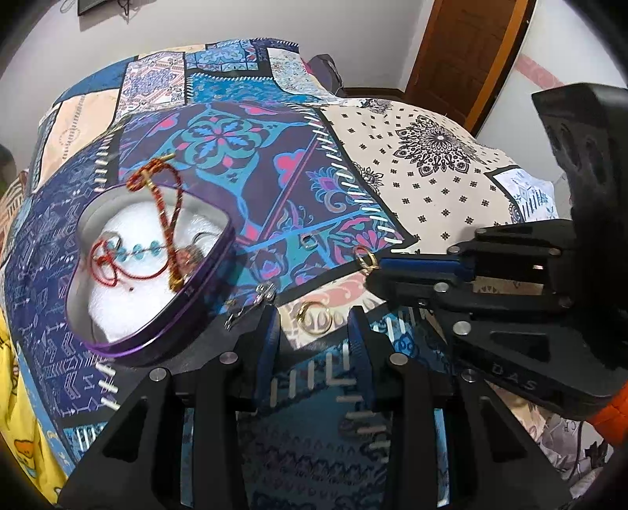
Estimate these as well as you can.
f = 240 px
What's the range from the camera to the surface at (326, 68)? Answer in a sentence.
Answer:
The camera sees the surface at (326, 68) at a depth of 115.7 centimetres.
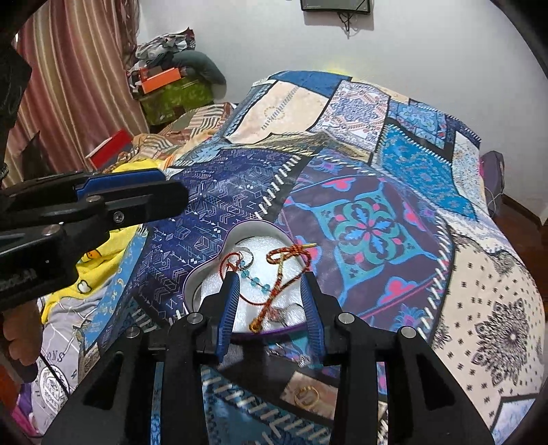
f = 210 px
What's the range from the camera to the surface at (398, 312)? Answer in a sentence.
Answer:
The camera sees the surface at (398, 312) at a depth of 15.2 centimetres.
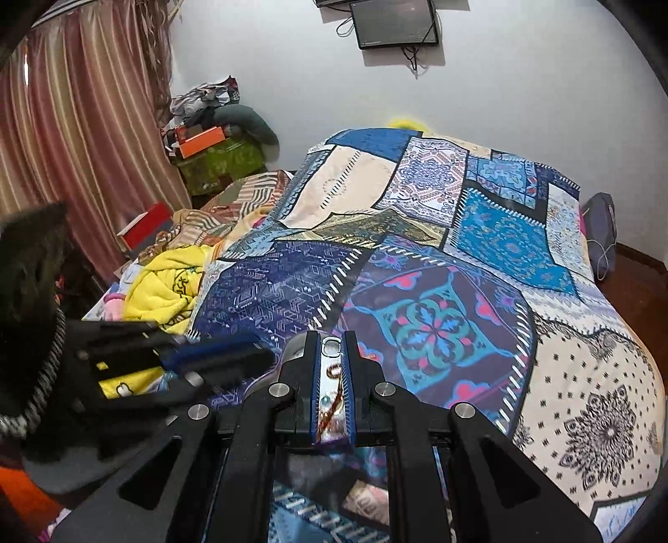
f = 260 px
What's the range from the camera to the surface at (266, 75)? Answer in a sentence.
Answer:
The camera sees the surface at (266, 75) at a depth of 125.0 centimetres.
